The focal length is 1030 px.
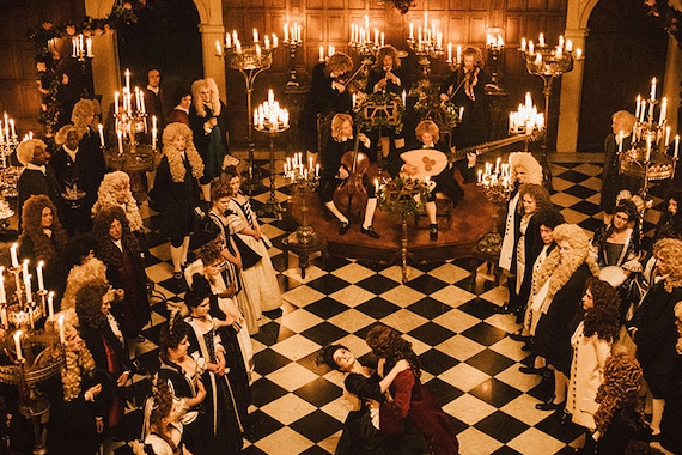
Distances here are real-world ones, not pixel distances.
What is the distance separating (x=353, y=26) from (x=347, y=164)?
9.89ft

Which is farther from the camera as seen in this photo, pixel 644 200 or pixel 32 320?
pixel 644 200

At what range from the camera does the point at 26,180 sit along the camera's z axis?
11.2 metres

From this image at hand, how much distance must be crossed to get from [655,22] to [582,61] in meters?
1.18

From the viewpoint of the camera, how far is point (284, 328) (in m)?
11.1

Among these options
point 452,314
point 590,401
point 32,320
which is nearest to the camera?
point 32,320

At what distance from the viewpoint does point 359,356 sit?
10527 mm

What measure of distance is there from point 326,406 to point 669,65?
8.15 meters

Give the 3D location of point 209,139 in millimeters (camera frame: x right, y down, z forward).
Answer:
(-1628, -1095, 12994)

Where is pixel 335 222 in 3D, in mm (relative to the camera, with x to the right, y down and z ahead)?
(-65, -66, 12802)

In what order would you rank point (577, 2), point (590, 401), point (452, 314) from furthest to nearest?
point (577, 2) → point (452, 314) → point (590, 401)

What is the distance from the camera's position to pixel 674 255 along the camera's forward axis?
8.87m

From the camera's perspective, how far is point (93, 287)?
8.74 meters

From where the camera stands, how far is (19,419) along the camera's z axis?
8219mm

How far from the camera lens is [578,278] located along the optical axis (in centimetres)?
943

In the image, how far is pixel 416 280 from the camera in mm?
12087

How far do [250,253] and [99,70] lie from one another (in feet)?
19.3

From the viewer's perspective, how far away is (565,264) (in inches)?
372

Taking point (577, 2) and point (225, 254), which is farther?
point (577, 2)

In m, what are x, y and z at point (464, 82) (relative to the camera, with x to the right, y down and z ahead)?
(1.63, -1.91, 13.52)

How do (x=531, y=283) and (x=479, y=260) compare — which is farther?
(x=479, y=260)

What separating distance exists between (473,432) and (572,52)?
6.11 meters

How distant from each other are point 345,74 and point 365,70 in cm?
36
